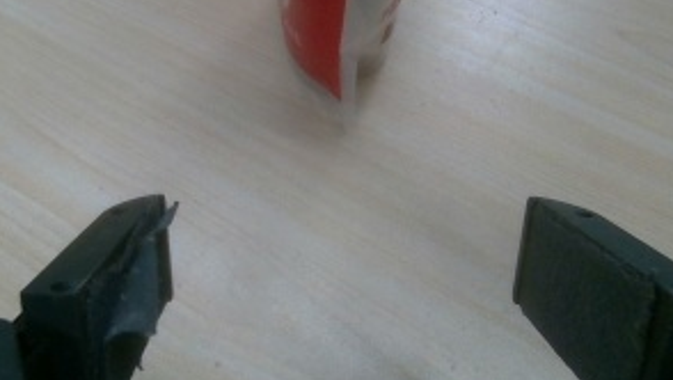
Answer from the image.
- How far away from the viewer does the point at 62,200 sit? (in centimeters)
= 15.5
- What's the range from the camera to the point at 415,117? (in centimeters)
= 18.7
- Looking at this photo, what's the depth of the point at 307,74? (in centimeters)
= 18.2
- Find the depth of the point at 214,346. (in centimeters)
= 13.3
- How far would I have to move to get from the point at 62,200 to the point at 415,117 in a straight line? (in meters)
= 0.126
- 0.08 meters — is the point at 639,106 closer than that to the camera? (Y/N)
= N
